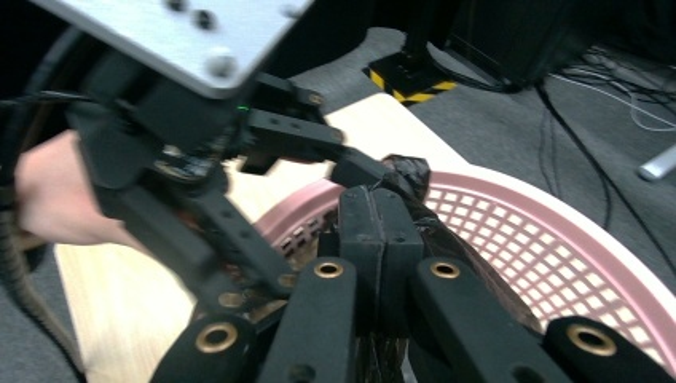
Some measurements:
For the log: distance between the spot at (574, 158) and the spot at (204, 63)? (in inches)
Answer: approximately 70.2 inches
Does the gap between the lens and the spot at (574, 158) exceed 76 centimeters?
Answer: yes
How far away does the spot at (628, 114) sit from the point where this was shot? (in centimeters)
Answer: approximately 170.4 centimeters
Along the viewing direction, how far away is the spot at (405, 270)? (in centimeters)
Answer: approximately 8.1 centimeters
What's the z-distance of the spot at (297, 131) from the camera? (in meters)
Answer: approximately 0.169 meters
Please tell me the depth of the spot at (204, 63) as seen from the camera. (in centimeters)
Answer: approximately 9.7 centimeters
